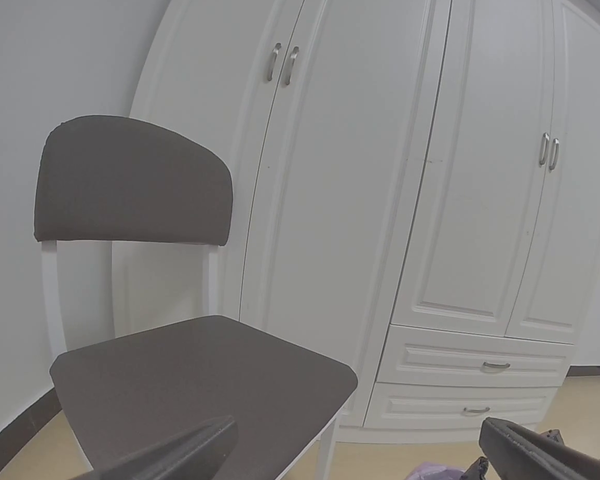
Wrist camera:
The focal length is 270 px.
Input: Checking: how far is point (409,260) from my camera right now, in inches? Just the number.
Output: 25.7
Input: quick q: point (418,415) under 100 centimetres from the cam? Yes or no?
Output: Yes
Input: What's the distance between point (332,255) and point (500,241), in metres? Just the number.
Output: 0.481
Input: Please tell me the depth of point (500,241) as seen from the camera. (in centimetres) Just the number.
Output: 62.9
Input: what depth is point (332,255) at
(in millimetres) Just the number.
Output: 667
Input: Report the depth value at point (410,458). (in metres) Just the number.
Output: 0.629
